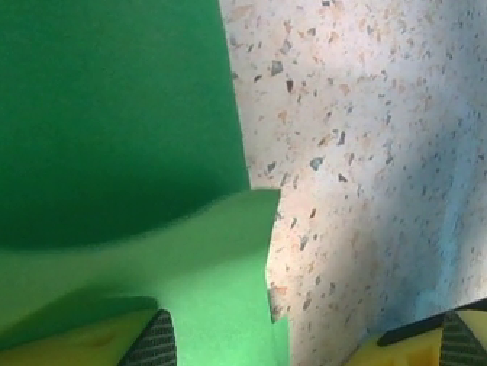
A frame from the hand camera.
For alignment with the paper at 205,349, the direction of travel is left.
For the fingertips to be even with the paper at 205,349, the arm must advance 0.7cm.
